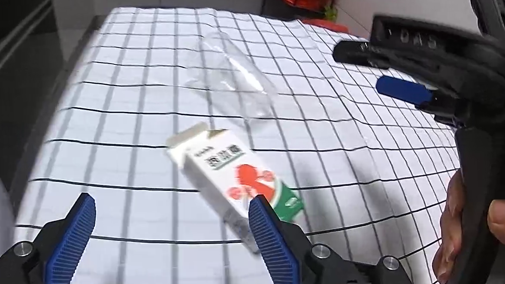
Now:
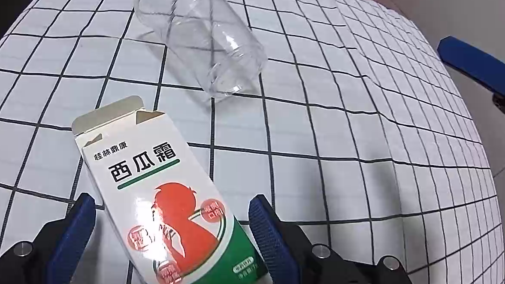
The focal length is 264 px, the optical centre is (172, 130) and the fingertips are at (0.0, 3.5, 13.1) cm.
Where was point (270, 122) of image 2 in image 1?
[283, 132]
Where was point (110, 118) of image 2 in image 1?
[190, 136]
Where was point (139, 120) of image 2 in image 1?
[210, 135]
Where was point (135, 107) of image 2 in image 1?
[204, 128]
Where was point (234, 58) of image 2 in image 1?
[254, 96]
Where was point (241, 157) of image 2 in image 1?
[270, 154]
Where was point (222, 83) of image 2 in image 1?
[250, 112]
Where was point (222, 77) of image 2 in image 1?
[249, 108]
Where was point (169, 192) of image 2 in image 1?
[243, 169]
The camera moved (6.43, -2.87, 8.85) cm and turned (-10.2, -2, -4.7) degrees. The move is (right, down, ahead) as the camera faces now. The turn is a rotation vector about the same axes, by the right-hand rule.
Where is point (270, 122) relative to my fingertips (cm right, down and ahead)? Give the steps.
Same point in image 1: (283, 132)
Lens distortion: too large to triangulate
Estimated depth ≈ 17.8 cm
Right of the camera ≈ 6.9 cm
Down from the camera ≈ -0.6 cm
From the fingertips = (right, down, depth) - fingertips = (6.9, -0.6, 17.8) - (0.0, 3.5, 13.1) = (6.9, -4.1, 4.7) cm
Is that point where the fingertips would close? no
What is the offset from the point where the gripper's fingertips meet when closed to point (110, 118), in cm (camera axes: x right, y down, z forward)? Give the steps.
Same point in image 1: (190, 136)
Lens distortion: small
Corrected for the turn = (190, 136) rotated by (10.2, 2, 4.7) degrees = (201, 91)
Disparity in x = 201 - 110 = 91 px
Pixels from centre = 201 - 172 = 29 px
Depth = (focal length × move right - pixels from centre × move ahead) / disparity = (264 × 6.43 - 29 × 8.85) / 91 = (1697.52 - 256.65) / 91 = 1440.87 / 91 = 15.8 cm
Right of the camera = (x - centre x) × depth / focal length = (110 - 172) × 15.8 / 264 = -3.7 cm
Down from the camera = (y - centre y) × depth / focal length = (118 - 130) × 15.8 / 264 = -0.7 cm
From the fingertips = (right, down, depth) - fingertips = (-3.7, -0.7, 15.8) - (0.0, 3.5, 13.1) = (-3.7, -4.2, 2.7) cm
Is that point where the fingertips would close? no
